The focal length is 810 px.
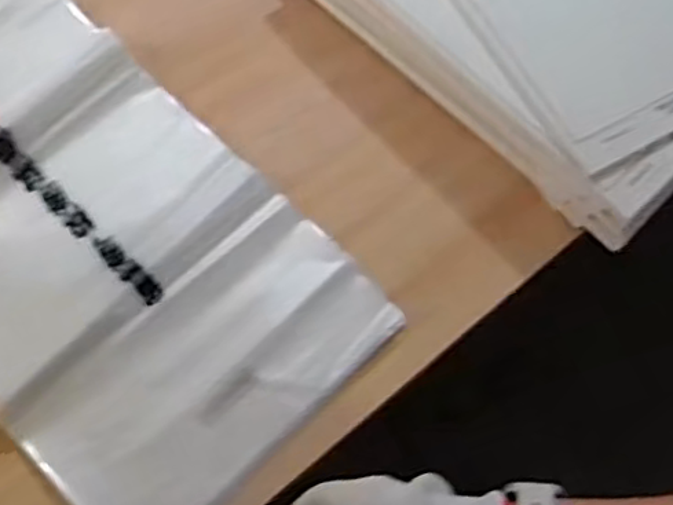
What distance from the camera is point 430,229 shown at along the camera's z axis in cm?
69.6

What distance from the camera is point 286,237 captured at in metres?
0.650

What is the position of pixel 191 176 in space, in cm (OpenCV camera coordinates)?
(-12.0, -6.3, 67.0)

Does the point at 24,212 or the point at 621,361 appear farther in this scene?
the point at 621,361

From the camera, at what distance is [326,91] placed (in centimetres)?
71.8

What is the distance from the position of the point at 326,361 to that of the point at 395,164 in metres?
0.184

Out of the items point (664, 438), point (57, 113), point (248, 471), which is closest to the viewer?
point (248, 471)

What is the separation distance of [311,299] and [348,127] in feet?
0.549

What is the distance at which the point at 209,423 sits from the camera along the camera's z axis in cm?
60.0

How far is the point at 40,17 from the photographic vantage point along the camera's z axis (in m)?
0.704

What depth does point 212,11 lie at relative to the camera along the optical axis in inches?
28.71

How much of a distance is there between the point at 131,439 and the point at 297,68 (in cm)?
35.1

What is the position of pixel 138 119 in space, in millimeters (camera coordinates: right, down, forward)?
(-168, -113, 682)

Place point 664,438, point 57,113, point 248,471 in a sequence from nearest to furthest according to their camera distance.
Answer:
point 248,471 < point 57,113 < point 664,438

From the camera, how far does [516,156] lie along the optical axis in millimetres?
687

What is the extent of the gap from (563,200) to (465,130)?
0.326 ft

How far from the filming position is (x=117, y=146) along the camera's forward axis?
2.205ft

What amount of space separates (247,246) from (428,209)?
160mm

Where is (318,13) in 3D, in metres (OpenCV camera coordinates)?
(-0.017, -0.209, 0.727)

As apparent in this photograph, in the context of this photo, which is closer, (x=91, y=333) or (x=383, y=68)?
(x=91, y=333)

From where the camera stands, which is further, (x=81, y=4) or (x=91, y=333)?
(x=81, y=4)

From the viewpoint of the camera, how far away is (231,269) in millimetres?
639

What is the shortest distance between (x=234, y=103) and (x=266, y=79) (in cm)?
3.5
